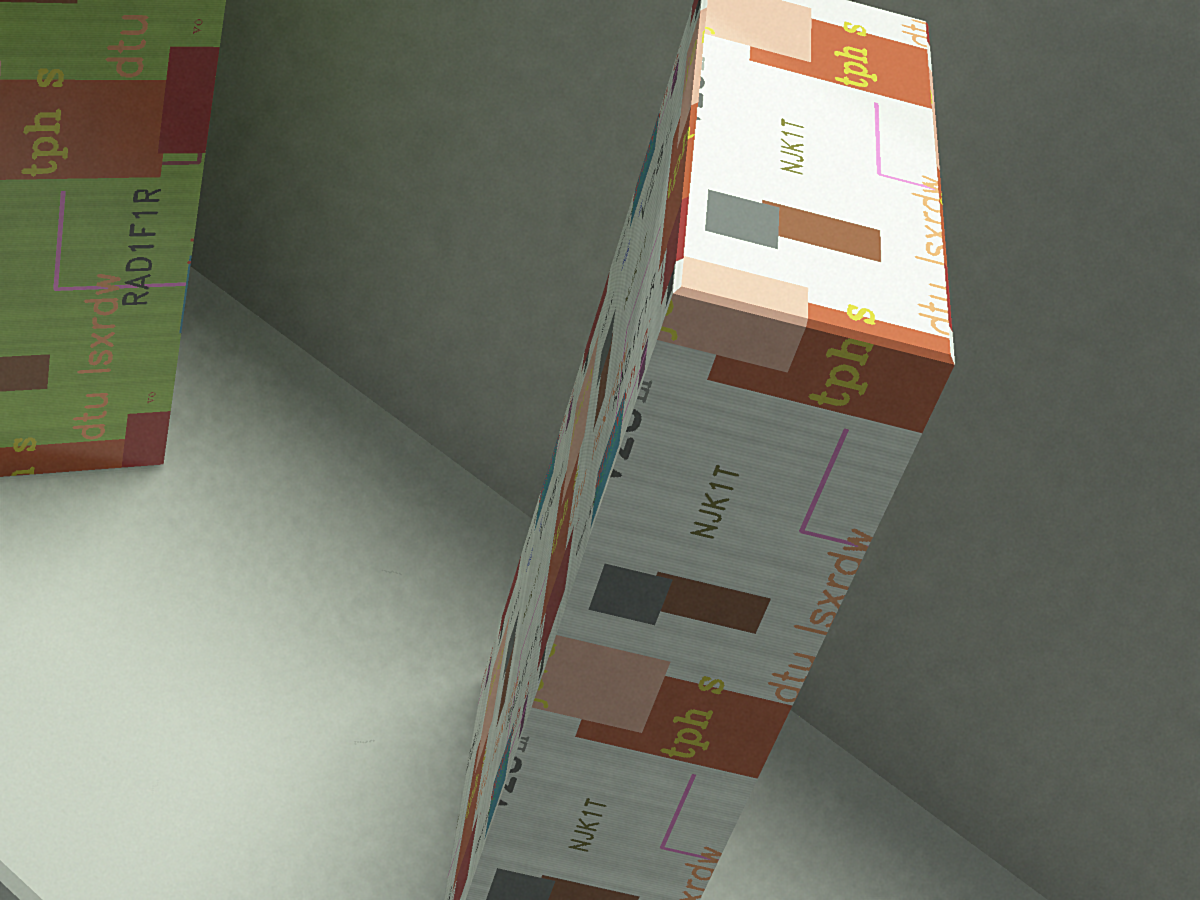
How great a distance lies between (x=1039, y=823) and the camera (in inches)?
16.14

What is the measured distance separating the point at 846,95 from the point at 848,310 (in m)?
0.052

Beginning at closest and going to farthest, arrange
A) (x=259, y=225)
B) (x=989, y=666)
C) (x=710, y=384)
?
(x=710, y=384) → (x=989, y=666) → (x=259, y=225)

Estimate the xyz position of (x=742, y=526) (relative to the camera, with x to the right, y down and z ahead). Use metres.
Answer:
(0.019, 0.010, 0.270)

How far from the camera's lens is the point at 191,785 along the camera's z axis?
1.268 feet

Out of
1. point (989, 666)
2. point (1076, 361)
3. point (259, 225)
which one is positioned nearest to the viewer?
point (1076, 361)

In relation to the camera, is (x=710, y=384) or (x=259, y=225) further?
(x=259, y=225)

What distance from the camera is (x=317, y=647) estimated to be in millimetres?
420

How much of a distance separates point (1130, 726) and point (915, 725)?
0.164 ft

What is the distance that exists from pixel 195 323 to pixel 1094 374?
22.9 centimetres

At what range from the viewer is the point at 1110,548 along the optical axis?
370 mm

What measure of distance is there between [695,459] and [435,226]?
192 millimetres

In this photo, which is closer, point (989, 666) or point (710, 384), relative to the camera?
point (710, 384)

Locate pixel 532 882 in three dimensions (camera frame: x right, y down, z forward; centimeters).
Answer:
(-1.1, 7.1, 32.6)

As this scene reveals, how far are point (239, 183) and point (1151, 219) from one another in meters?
0.229

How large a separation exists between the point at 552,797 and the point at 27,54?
16.7 cm

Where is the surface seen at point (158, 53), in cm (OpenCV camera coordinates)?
(-8.3, -7.4, 37.1)

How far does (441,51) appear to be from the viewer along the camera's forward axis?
1.369 ft

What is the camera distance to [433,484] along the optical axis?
0.465 m

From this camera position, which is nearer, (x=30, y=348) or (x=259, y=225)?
(x=30, y=348)

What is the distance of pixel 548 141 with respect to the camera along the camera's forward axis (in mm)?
410

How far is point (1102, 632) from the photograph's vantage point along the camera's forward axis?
37.9 cm

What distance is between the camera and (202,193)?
1.593 feet
